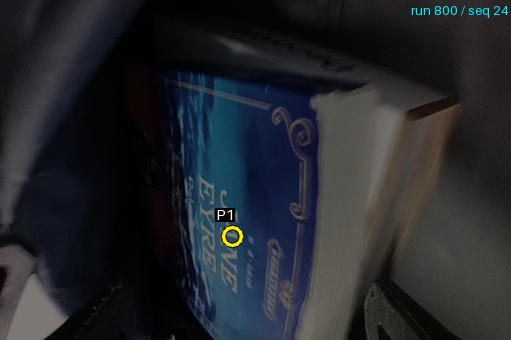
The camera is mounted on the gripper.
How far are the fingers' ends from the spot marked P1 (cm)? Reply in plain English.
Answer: The distance from the fingertips to the spot marked P1 is 4.7 cm.
